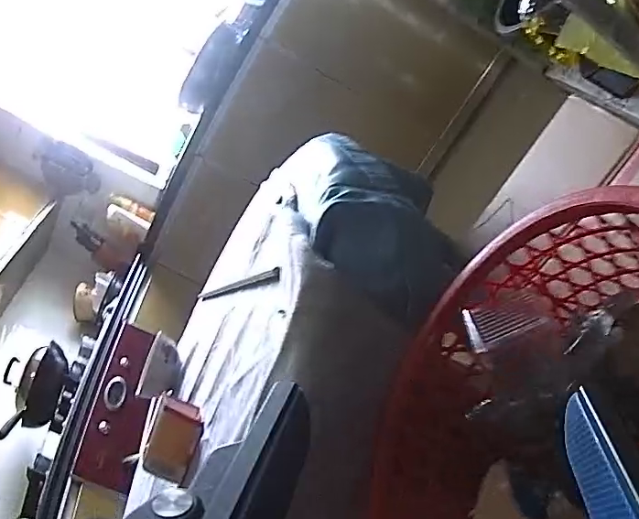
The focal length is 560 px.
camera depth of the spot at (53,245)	99.3 inches
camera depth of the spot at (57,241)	98.6 inches
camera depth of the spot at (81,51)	86.8 inches
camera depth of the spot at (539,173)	20.1 inches
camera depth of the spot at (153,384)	34.7 inches
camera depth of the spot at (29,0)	81.2 inches
